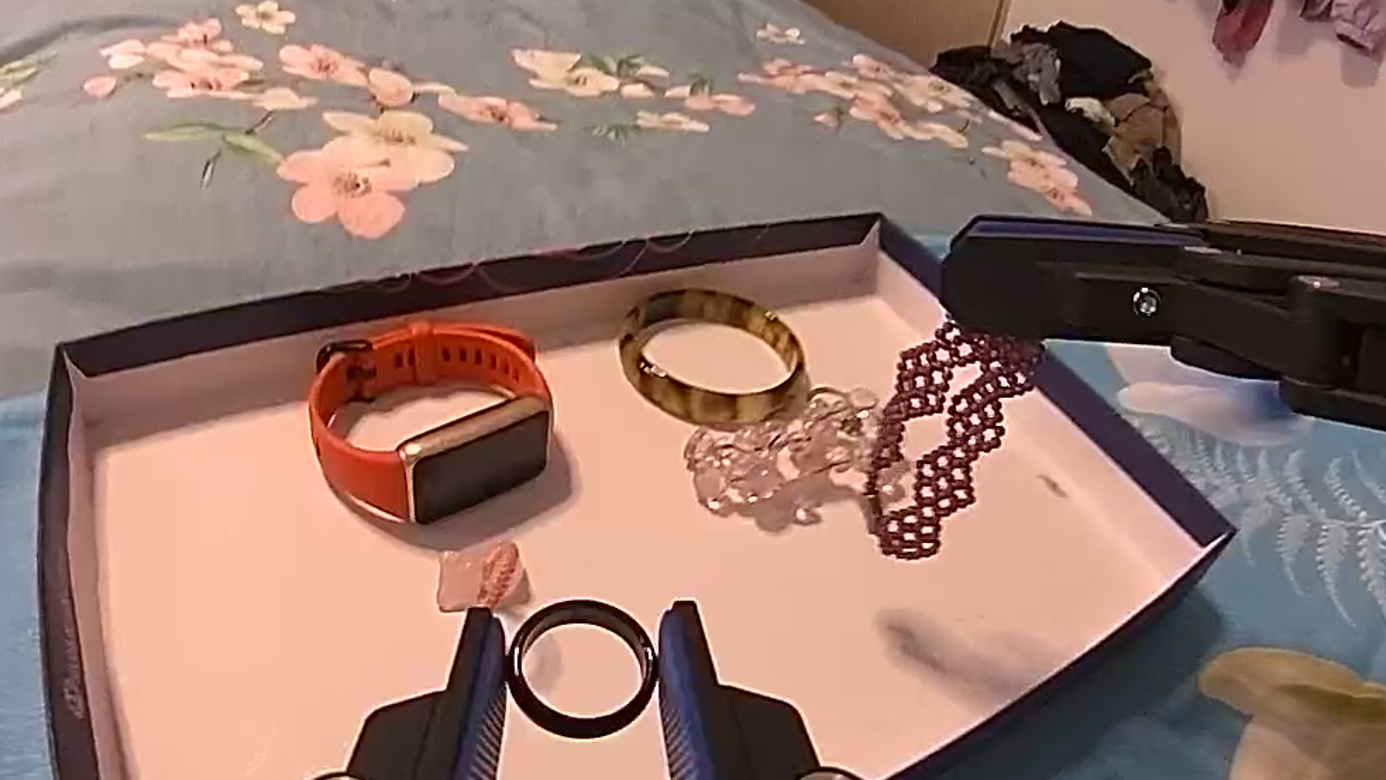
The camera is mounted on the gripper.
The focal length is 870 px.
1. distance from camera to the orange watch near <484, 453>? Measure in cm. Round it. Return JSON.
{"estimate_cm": 21}
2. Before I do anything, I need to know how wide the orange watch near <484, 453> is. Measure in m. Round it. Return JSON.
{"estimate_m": 0.06}
